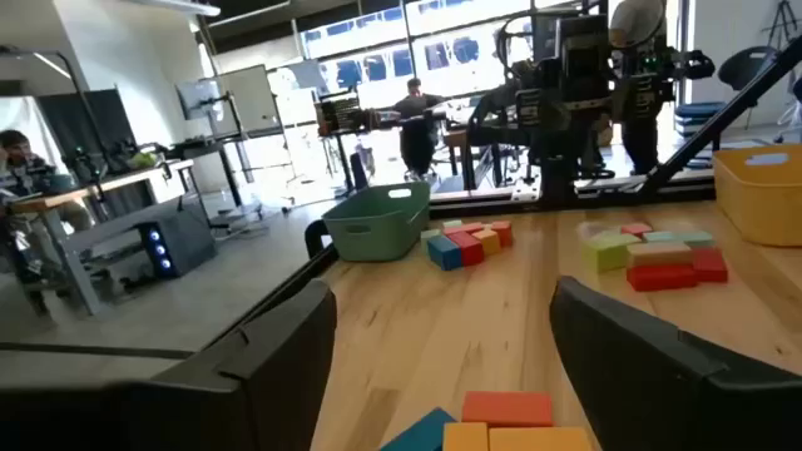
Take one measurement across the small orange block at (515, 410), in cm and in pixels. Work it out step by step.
Actual size ≈ 6.0 cm
Edge pixels: (463, 410), (550, 410)
Size in the image = 550 - 463 = 87 px
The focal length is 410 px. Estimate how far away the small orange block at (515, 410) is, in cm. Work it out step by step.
Depth = focal length * actual size / size in the image = 410 * 6.0 / 87 = 28.3 cm
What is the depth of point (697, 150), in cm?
62.8
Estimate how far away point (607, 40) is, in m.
0.527
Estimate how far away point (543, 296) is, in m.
0.456
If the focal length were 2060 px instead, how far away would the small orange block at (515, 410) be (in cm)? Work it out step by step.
Depth = focal length * actual size / size in the image = 2060 * 6.0 / 87 = 142.1 cm
